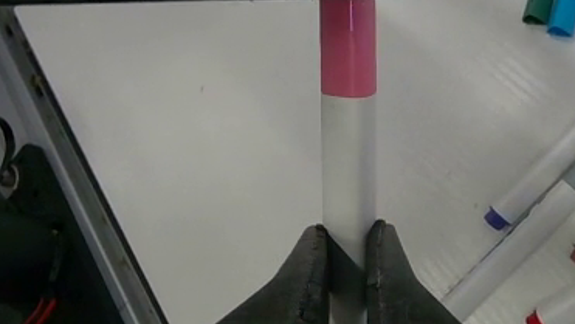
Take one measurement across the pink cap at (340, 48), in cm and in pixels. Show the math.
Real span ~ 1.2 cm
Edges: (321, 48), (375, 48)
Span in the image = 375 - 321 = 54 px
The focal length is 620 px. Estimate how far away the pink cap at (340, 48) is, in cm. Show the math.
Depth = focal length * real span / span in the image = 620 * 1.2 / 54 = 13.8 cm
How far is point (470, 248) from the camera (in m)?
0.29
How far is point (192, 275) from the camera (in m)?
0.37
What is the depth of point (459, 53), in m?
0.32
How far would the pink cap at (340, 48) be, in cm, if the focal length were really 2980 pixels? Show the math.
Depth = focal length * real span / span in the image = 2980 * 1.2 / 54 = 66.2 cm
